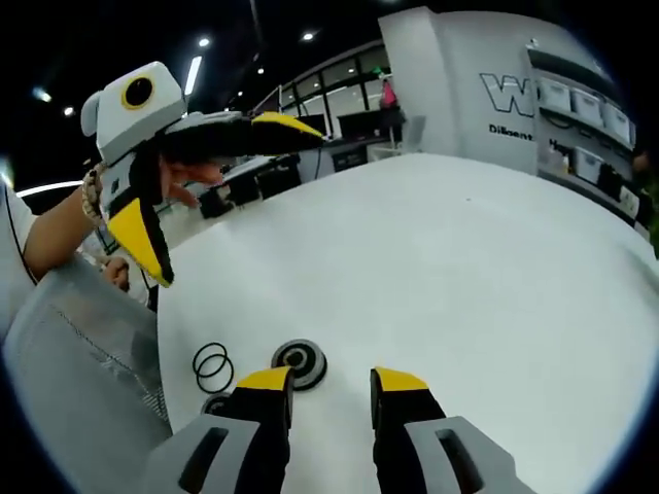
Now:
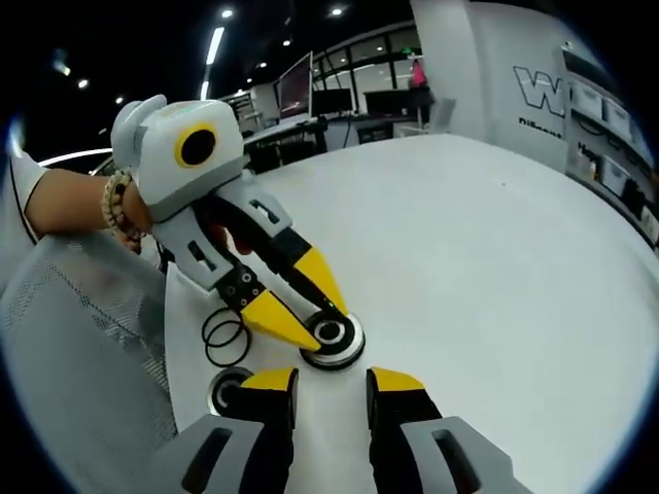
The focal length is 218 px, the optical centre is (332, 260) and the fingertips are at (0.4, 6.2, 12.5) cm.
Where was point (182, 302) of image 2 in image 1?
[174, 337]
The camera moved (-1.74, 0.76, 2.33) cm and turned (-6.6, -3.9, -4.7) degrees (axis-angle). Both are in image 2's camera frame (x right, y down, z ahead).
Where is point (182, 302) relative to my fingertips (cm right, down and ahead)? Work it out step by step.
Same point in image 1: (174, 337)
Lens distortion: too large to triangulate
Estimated depth ≈ 19.8 cm
Right of the camera ≈ -16.6 cm
Down from the camera ≈ 4.6 cm
Offset = (right, down, depth) - fingertips = (-16.6, 4.6, 19.8) - (0.4, 6.2, 12.5) = (-17.0, -1.6, 7.3) cm
Between the fingers? no
